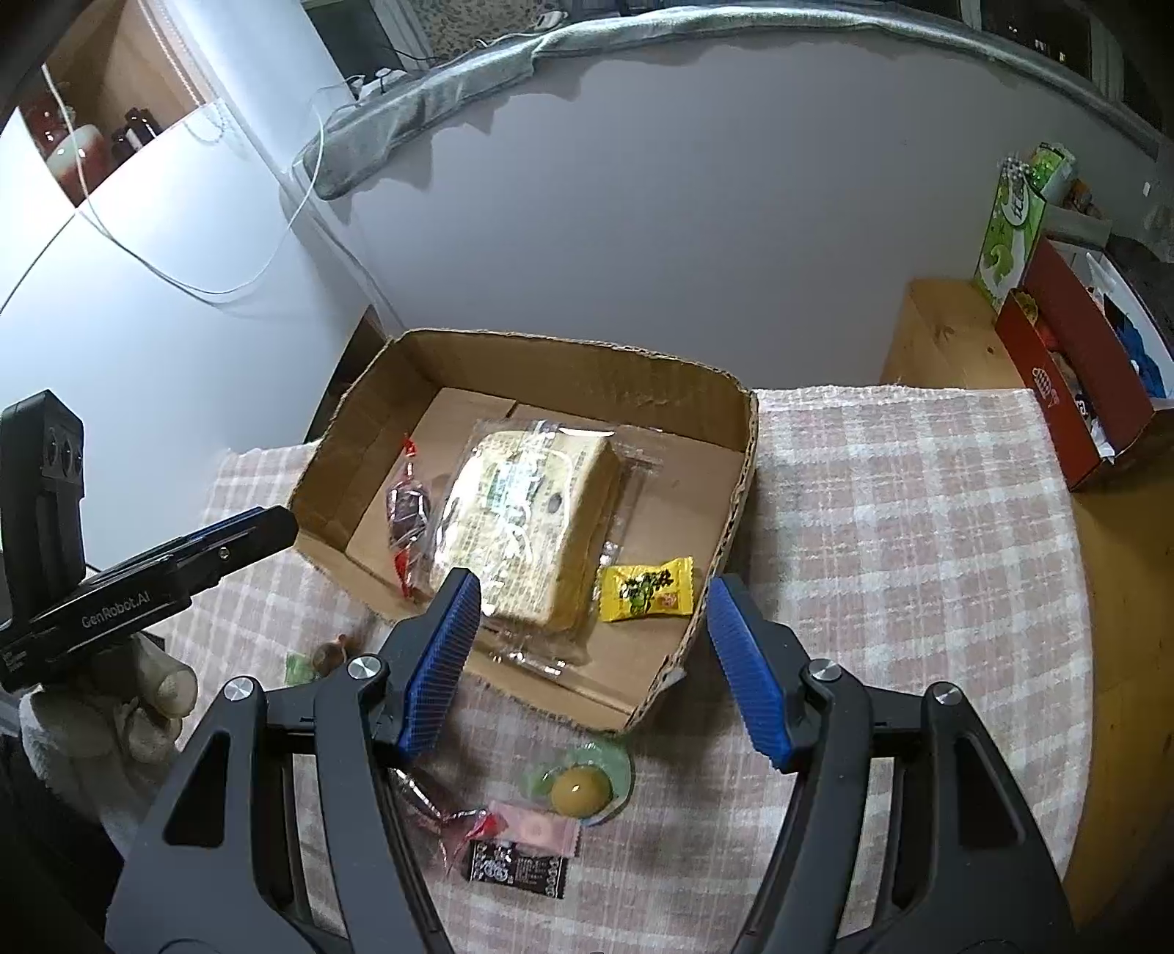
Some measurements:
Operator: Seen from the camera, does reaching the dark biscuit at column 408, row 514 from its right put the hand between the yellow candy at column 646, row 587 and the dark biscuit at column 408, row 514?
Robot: yes
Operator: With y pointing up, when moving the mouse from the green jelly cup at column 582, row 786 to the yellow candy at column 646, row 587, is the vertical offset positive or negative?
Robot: positive
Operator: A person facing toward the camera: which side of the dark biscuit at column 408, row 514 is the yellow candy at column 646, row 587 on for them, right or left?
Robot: left
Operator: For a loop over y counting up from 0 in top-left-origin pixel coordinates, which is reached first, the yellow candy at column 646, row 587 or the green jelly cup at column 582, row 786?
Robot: the yellow candy
